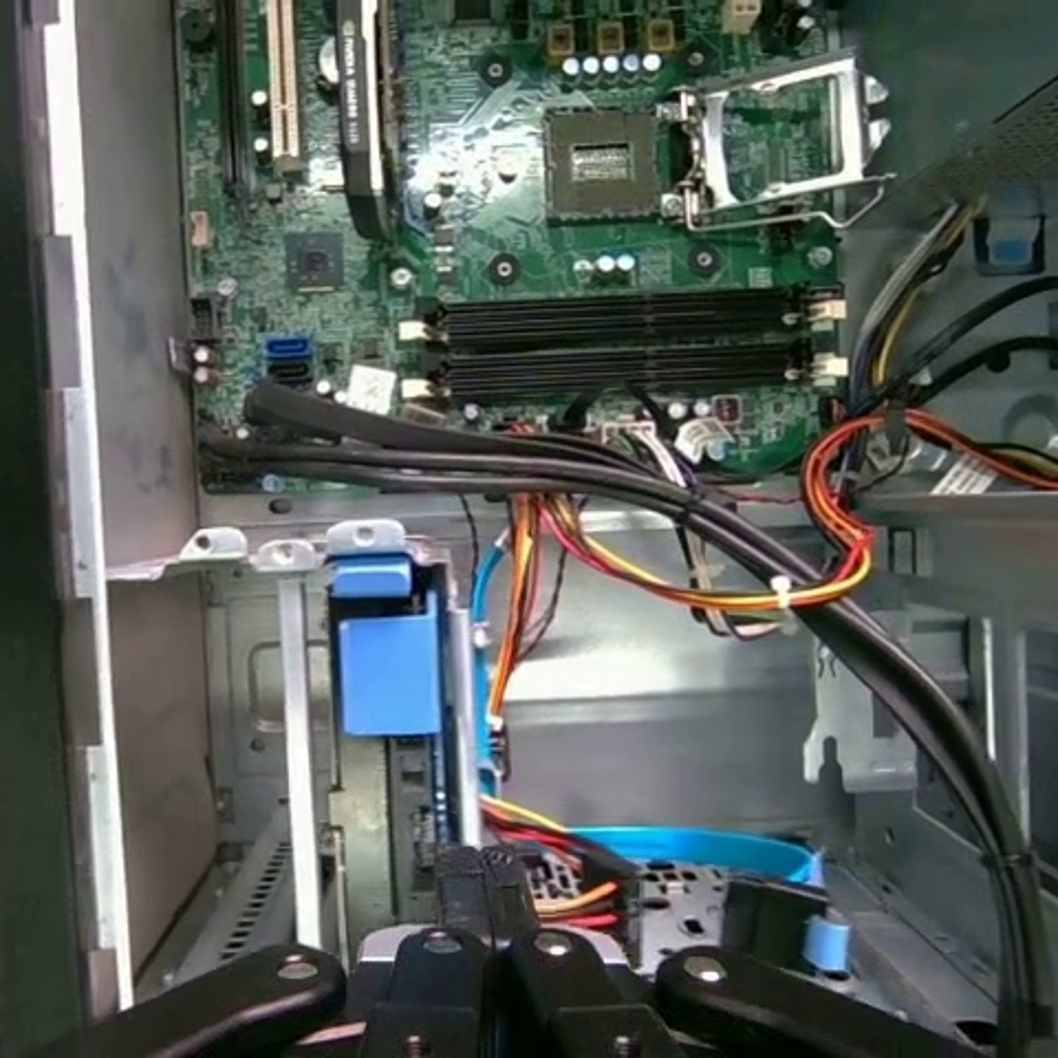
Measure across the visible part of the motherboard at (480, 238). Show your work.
Physical span ~ 24.3 cm
Endpoints: (188, 238), (836, 238)
Span in pixels = 836 - 188 = 648 px
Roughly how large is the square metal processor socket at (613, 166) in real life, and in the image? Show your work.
Physical span ~ 4.2 cm
Endpoints: (545, 166), (657, 166)
Span in pixels = 657 - 545 = 112 px
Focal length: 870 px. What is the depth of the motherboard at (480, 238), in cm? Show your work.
Distance from the camera = focal length * physical span / span in pixels = 870 * 24.3 / 648 = 32.6 cm
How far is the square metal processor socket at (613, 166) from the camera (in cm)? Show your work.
Distance from the camera = focal length * physical span / span in pixels = 870 * 4.2 / 112 = 32.6 cm
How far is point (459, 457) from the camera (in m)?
0.261
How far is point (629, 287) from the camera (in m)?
0.327
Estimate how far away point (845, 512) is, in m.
0.309
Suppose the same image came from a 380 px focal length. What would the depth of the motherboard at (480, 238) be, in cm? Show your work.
Distance from the camera = focal length * physical span / span in pixels = 380 * 24.3 / 648 = 14.2 cm
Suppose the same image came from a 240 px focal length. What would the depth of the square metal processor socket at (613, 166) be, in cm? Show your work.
Distance from the camera = focal length * physical span / span in pixels = 240 * 4.2 / 112 = 9.0 cm
